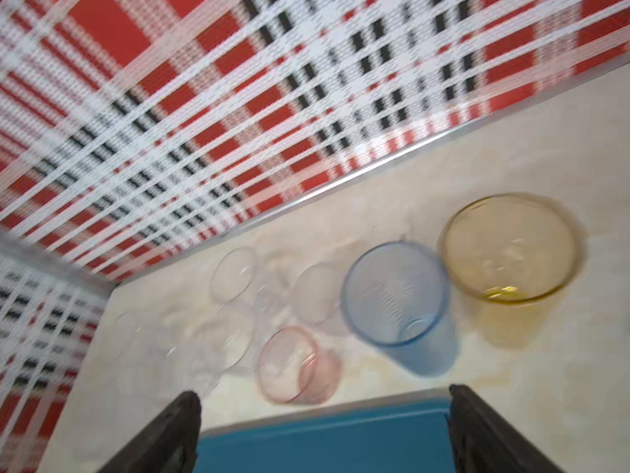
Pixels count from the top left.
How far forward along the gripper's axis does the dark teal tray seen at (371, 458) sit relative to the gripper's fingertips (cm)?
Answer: 10.9 cm.
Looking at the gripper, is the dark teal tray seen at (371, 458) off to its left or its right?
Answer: Confirmed: right.
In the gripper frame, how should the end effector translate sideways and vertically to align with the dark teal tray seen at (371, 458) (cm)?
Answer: It's 4.9 cm to the right and 21.7 cm down.
